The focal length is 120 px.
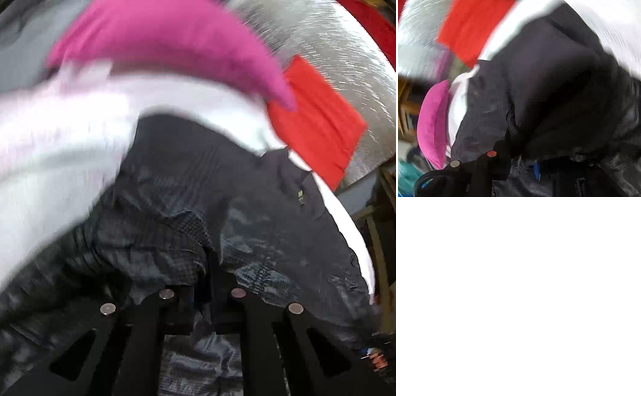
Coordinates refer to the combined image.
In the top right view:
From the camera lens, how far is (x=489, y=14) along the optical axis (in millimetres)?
410

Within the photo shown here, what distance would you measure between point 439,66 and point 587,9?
2.893ft

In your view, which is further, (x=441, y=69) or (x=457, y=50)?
(x=441, y=69)

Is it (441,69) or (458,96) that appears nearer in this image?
(458,96)

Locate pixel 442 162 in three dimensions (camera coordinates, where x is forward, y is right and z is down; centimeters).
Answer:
(41.2, -34.7, 29.1)

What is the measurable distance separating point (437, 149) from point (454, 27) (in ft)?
1.91

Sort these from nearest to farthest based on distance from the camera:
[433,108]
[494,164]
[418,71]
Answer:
[494,164] < [433,108] < [418,71]

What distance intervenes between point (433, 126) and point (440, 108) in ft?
0.26

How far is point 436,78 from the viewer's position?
0.76 m

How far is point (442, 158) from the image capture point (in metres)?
0.42

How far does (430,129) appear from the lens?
371 mm

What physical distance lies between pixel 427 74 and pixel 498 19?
2.196 ft

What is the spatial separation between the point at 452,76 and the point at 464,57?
0.37m

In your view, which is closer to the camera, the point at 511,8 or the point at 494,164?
the point at 494,164

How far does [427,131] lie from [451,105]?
0.490 ft

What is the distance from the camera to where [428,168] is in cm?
54.3

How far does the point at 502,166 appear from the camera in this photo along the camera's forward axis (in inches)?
2.78

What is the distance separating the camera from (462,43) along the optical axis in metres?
0.50

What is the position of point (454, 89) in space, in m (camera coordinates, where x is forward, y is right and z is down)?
(0.444, -0.263, -0.037)

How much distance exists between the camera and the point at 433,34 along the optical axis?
0.52 metres

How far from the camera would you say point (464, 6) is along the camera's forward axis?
0.42 m

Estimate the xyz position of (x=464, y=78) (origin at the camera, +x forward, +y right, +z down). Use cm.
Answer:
(45.2, -22.3, -7.9)

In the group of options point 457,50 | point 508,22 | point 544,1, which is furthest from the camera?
point 457,50
